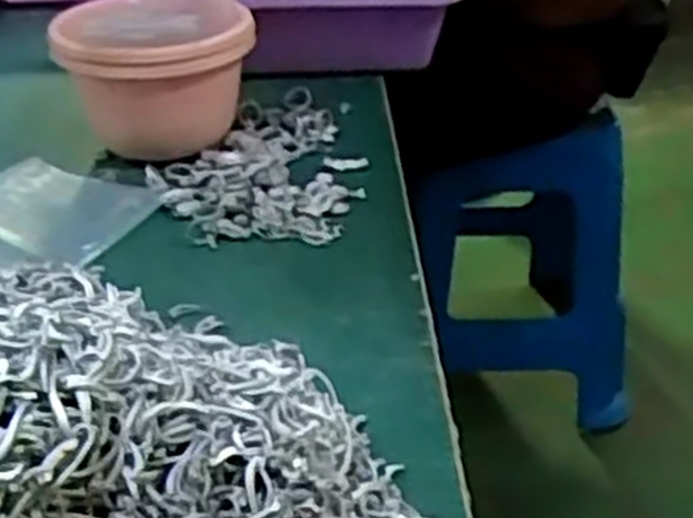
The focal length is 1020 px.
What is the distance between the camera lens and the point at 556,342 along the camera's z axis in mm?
1515

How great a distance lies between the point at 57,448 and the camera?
0.348 meters

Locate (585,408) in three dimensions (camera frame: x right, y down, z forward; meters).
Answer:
(0.361, 0.225, 1.530)

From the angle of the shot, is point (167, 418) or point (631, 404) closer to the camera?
point (167, 418)

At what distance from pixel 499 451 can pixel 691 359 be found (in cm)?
38.5

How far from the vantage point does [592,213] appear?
1457mm

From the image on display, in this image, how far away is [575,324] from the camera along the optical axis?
1525 millimetres

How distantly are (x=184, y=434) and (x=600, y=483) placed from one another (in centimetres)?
115.5

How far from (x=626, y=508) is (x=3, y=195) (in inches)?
40.22

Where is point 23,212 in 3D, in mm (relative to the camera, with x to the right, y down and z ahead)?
(-232, -33, 729)

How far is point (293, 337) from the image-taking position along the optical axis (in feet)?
1.986

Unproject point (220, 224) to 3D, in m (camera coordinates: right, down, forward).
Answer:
(-0.087, -0.024, 0.705)

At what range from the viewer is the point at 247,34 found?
2.414 feet

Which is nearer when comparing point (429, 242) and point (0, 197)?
point (0, 197)

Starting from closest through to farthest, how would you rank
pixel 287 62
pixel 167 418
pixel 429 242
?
1. pixel 167 418
2. pixel 287 62
3. pixel 429 242

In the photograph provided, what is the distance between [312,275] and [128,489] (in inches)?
11.10

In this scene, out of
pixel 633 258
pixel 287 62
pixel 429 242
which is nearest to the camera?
pixel 287 62

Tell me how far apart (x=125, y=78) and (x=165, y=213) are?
0.099m

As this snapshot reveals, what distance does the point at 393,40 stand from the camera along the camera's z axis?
879mm

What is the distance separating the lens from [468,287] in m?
1.811

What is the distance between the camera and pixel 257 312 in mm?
625

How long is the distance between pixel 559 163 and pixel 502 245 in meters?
0.380

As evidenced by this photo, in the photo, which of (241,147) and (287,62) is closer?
(241,147)
